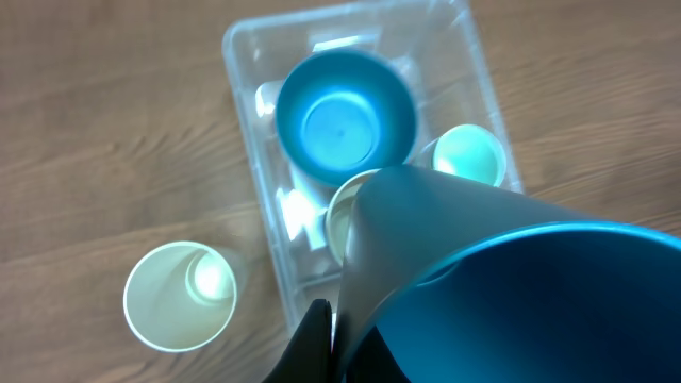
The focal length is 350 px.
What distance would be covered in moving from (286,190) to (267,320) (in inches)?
6.84

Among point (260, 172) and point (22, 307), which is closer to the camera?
point (260, 172)

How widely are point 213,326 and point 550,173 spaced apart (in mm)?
518

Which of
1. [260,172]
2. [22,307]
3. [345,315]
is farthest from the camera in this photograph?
[22,307]

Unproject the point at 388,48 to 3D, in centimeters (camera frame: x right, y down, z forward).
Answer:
(6.2, -19.2, 45.8)

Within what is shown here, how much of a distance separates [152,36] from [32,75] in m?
0.16

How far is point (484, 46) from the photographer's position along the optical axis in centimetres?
54.7

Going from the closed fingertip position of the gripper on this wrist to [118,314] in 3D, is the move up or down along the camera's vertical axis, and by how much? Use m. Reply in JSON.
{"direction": "down", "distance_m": 0.119}

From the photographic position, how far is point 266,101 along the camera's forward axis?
48.4 centimetres

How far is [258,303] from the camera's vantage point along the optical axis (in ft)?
1.49

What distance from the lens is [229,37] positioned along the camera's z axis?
1.165 feet

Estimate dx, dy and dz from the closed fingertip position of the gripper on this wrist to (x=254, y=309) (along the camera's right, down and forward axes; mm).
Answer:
(-114, 119, 358)

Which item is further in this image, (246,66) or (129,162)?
(129,162)

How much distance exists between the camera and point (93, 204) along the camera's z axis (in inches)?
17.41

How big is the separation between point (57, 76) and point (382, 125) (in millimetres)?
438

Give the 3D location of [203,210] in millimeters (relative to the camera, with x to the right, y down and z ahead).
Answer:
(-184, 23, 460)

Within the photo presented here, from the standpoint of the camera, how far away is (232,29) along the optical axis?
0.36 m

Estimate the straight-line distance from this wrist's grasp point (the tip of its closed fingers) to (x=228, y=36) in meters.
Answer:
0.35

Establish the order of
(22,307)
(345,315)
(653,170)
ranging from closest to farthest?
(345,315), (22,307), (653,170)

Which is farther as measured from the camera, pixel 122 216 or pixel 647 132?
pixel 647 132

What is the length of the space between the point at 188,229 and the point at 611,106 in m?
0.68

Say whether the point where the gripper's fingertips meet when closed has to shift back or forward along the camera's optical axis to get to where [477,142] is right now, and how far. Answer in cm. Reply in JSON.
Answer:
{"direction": "forward", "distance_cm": 27.7}

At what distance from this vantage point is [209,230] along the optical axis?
45.8 centimetres

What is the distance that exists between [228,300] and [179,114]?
0.26 metres

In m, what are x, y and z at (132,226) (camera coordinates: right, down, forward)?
(-0.272, 0.043, 0.445)

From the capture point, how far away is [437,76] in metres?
0.47

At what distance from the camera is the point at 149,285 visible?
1.048 feet
